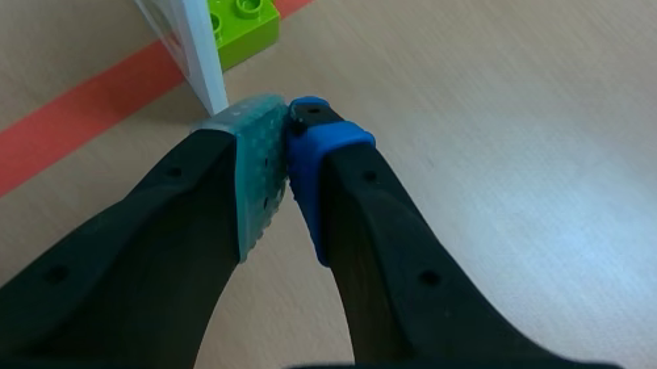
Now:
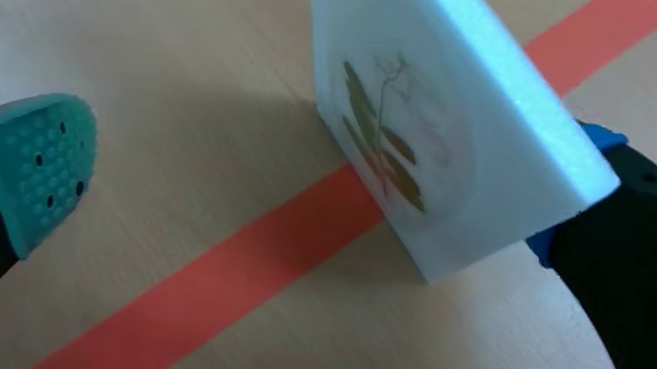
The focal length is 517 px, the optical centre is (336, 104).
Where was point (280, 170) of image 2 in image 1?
[102, 45]
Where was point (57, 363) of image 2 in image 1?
out of view
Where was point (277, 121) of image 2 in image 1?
[102, 9]
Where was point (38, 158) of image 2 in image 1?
out of view
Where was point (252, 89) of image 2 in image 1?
out of view
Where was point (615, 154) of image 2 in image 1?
on the gripper
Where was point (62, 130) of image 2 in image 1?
moved
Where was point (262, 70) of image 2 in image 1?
out of view
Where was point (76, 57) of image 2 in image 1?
out of view
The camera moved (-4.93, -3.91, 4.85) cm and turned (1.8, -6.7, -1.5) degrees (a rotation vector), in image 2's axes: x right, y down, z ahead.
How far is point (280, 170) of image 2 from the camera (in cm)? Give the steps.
In image 1: (102, 45)
Lens distortion: small
With the camera's turn undone = (102, 45) rotated by (-1.8, 6.7, 1.5) degrees = (173, 59)
Disparity in y = 59 − 170 = -111 px
Pixels from centre = 59 − 104 = -45 px
Depth = (focal length × move down − pixels from centre × move ahead) ÷ disparity = (517 × (-3.91) − (-45) × 4.85) ÷ (-111) = (-2021.47 − (-218.25)) ÷ (-111) = -1803.22 ÷ (-111) = 16.2 cm
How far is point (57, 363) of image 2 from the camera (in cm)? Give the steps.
In image 1: out of view, so can't triangulate
Estimated depth ≈ 14.4 cm
